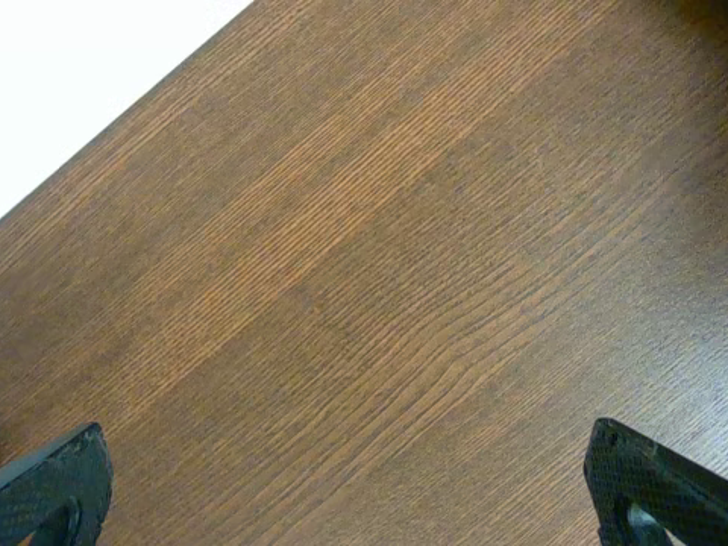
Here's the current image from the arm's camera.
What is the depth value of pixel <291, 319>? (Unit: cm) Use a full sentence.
In camera coordinates, pixel <291, 319> has a depth of 27.3 cm.
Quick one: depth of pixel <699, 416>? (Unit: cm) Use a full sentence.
From the look of it, pixel <699, 416> is 25.3 cm from the camera.
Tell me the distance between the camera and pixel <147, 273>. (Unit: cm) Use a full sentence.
Pixel <147, 273> lies at roughly 28.1 cm from the camera.
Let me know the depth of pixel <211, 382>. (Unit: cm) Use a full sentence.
In this image, the depth of pixel <211, 382> is roughly 27.2 cm.
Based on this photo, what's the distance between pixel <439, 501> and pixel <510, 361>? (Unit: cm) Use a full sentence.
Pixel <510, 361> lies at a distance from pixel <439, 501> of about 8.2 cm.
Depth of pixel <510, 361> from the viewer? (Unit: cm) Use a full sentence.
The camera depth at pixel <510, 361> is 26.2 cm.
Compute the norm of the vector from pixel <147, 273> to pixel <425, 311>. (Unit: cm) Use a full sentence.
As the crow flies, pixel <147, 273> to pixel <425, 311> is 16.0 cm.
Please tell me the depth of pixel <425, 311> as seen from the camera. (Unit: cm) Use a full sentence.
Pixel <425, 311> lies at roughly 26.8 cm from the camera.
